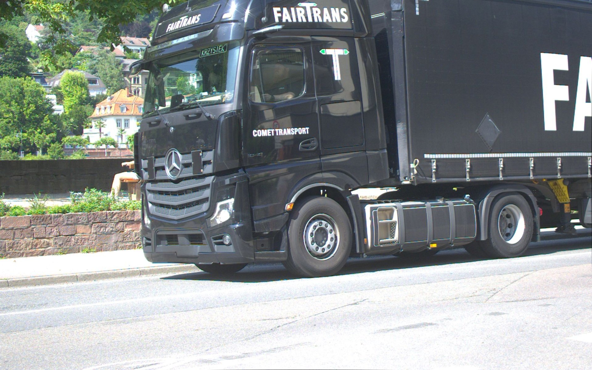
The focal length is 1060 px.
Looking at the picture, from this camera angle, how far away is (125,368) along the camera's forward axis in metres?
7.88

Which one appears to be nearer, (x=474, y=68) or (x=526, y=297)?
(x=526, y=297)

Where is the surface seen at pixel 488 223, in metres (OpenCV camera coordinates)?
(2.80, 0.60, 15.25)

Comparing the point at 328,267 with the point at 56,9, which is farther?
the point at 56,9

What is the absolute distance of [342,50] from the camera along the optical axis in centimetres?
1369

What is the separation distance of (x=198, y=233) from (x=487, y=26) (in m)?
5.18

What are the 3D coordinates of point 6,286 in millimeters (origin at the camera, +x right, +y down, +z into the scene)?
(-3832, 1390, 14070)

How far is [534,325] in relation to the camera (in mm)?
9447

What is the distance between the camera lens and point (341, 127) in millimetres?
13786

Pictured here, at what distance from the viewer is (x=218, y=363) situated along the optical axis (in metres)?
7.88

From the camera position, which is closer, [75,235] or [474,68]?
[474,68]

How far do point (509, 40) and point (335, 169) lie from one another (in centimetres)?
384

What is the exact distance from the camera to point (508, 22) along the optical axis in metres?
15.7

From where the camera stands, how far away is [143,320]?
32.9ft

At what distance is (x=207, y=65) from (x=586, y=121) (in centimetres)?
607

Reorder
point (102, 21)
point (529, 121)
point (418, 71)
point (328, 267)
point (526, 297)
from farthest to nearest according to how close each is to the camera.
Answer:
point (102, 21)
point (529, 121)
point (418, 71)
point (328, 267)
point (526, 297)

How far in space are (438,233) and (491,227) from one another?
1.07 m

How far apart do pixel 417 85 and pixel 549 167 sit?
9.21 ft

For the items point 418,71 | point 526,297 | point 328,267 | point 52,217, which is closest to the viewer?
point 526,297

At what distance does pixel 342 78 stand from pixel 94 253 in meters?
6.21

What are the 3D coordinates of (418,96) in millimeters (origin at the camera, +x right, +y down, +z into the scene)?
(1716, -1163, 14565)

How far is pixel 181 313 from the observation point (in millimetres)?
10381

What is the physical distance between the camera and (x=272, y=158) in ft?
42.9
